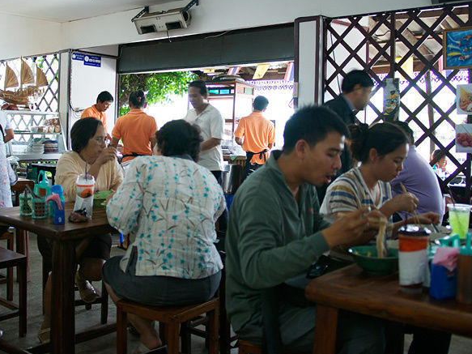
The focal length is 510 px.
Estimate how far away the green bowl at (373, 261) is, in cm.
147.4
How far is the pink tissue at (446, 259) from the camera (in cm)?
127.8
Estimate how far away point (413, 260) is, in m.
1.344
